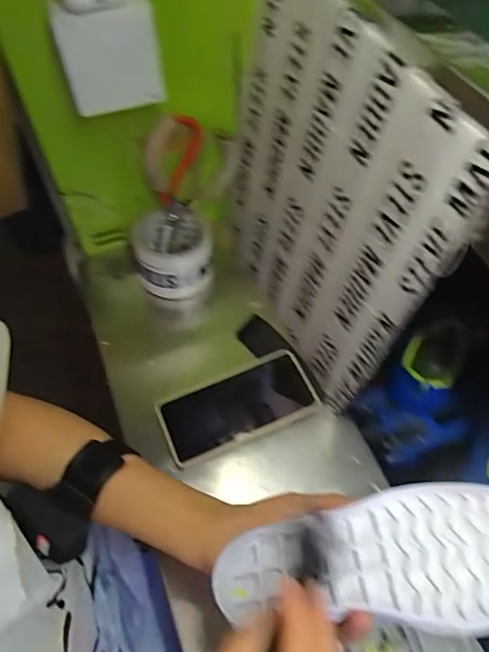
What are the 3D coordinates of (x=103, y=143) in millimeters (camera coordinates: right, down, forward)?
(-161, -209, 548)

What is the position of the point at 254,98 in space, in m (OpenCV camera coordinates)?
(0.011, -0.251, 0.531)

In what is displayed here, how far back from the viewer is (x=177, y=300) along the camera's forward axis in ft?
2.065

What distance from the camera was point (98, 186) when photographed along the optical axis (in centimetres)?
59.0

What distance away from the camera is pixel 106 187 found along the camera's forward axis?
1.952 feet

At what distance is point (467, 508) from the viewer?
0.970ft

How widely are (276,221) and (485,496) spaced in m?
0.366

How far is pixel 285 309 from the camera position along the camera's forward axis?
586mm

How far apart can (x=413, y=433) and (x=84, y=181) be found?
1.613ft

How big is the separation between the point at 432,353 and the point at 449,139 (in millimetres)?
293

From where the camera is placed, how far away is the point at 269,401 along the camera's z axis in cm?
53.0

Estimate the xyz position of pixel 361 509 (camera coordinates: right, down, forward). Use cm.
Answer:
(8.1, 12.6, 32.5)

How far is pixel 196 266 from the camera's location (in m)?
0.590

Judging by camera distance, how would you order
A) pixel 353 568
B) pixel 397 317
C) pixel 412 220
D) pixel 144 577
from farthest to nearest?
pixel 144 577
pixel 397 317
pixel 412 220
pixel 353 568

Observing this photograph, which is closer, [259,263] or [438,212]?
[438,212]

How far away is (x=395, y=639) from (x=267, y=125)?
1.673 feet

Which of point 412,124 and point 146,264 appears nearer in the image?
point 412,124

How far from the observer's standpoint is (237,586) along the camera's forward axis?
32.8 cm

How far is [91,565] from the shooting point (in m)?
0.472

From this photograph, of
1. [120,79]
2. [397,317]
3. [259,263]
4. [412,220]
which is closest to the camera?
[412,220]

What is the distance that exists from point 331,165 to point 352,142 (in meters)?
0.037

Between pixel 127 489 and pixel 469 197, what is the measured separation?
1.098ft
